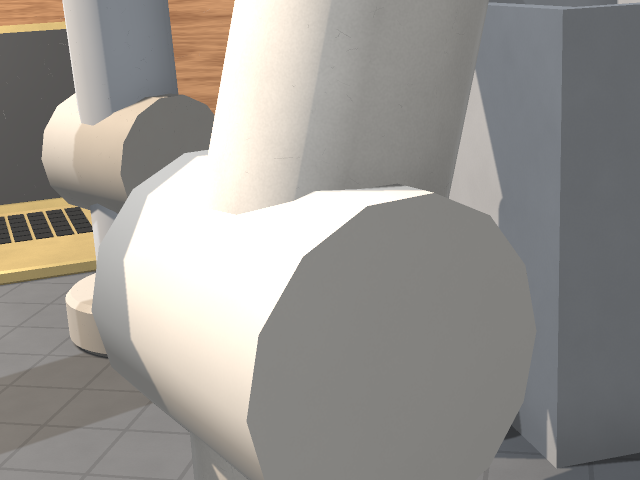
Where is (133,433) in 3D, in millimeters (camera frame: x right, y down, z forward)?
(-103, 107, 548)

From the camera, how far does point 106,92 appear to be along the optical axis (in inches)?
24.67

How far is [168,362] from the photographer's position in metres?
0.288

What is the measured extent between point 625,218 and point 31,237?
2.027 feet

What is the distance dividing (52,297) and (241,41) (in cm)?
54.3

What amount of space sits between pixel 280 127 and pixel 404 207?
0.043m

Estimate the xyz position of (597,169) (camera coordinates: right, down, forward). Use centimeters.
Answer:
(12.6, -3.2, 45.2)

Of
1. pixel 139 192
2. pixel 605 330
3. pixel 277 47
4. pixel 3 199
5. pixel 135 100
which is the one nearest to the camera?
pixel 277 47

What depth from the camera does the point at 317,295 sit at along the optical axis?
0.254 metres

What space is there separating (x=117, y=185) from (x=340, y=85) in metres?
0.368

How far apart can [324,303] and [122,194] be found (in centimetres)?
38.6

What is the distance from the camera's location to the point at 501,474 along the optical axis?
1.588 ft

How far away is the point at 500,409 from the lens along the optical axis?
0.300 meters

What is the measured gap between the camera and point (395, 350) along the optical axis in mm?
272

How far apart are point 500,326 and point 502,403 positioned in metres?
0.025

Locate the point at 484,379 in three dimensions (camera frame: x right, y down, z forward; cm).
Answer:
(4.9, 4.1, 29.4)

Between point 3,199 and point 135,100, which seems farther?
point 3,199

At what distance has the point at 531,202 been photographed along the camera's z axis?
0.479 m

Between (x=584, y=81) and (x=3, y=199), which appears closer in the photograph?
(x=584, y=81)

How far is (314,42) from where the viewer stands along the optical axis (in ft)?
0.899

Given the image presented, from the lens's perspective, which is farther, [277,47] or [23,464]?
[23,464]

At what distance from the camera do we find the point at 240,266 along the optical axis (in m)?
0.267

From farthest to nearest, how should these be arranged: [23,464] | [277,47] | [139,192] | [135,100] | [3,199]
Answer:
[3,199] → [135,100] → [23,464] → [139,192] → [277,47]
